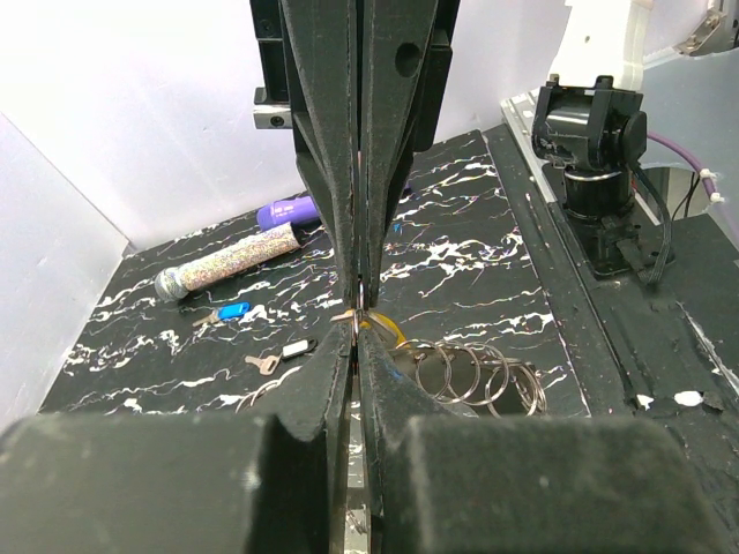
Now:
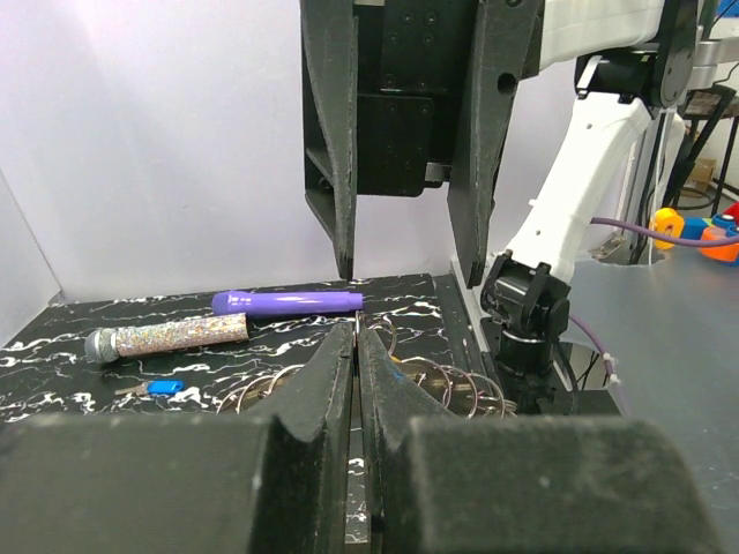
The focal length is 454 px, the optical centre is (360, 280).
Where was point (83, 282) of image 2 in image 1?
[144, 229]
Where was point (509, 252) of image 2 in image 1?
[555, 77]
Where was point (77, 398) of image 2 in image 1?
[164, 336]
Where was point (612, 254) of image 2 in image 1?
[708, 41]
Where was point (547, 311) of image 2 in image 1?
[620, 134]
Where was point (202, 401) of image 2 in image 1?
[269, 316]
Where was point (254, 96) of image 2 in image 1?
out of view
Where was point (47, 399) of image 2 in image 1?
[140, 342]
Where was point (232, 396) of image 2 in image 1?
[295, 306]
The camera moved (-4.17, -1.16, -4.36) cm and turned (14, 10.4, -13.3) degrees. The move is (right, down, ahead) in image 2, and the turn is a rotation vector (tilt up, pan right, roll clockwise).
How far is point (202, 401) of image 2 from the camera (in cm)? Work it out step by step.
Match in image 1: (269, 316)
Lens distortion: small
With the camera's turn undone = (269, 316) rotated by (-14, -10.4, 13.3) degrees = (152, 402)
Disparity in x = 152 - 202 = -50 px
Pixels from centre = 152 - 360 = -208 px
Depth = (focal length * move right - pixels from centre * move ahead) / disparity = (454 * (-4.17) - (-208) * (-4.36)) / (-50) = (-1893.18 - 906.88) / (-50) = -2800.06 / (-50) = 56.0 cm
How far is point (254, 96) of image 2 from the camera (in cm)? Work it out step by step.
Match in image 1: out of view, so can't triangulate
Depth ≈ 67.1 cm
